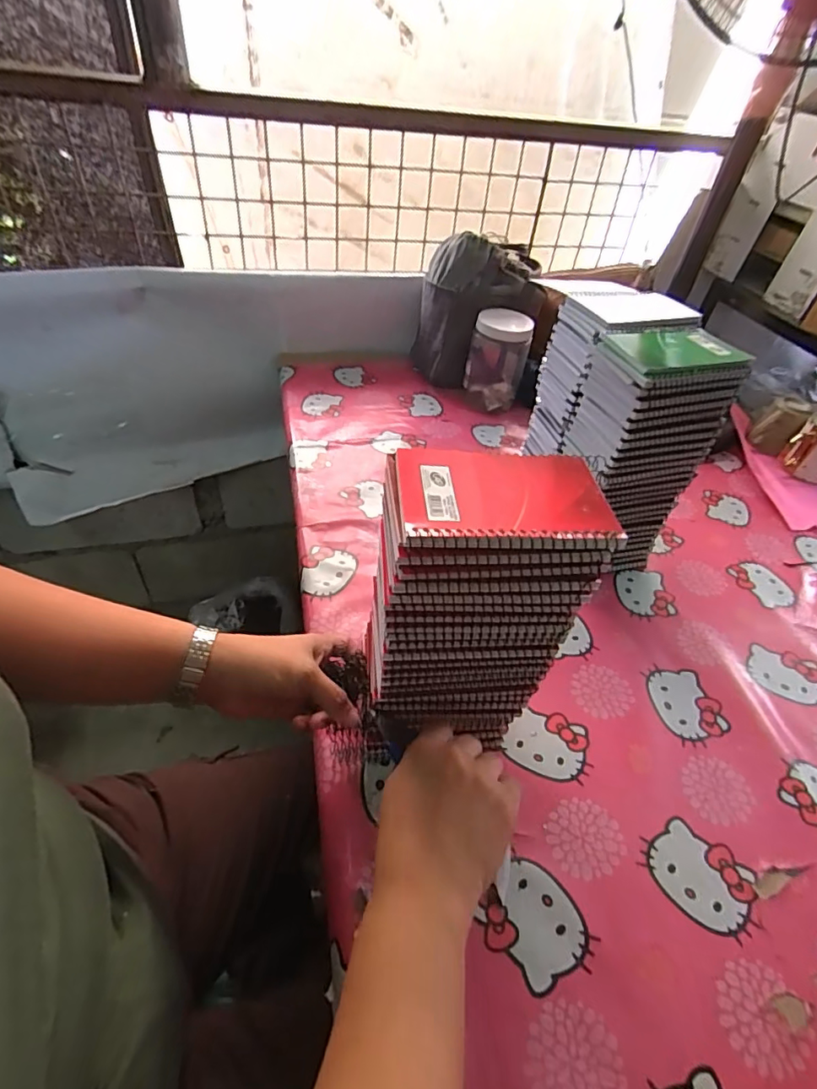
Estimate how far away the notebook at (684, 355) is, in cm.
52.9
